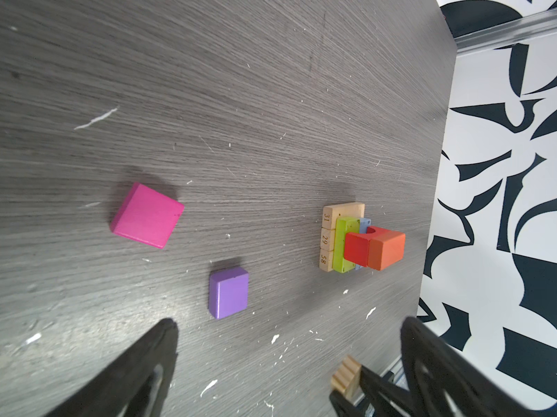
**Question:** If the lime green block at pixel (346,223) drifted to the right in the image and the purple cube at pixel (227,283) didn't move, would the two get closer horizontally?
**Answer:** no

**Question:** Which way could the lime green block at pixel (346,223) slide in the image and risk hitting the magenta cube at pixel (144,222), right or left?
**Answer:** left

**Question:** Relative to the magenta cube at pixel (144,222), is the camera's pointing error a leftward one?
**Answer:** no

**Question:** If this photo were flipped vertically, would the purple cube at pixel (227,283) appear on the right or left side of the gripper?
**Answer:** left

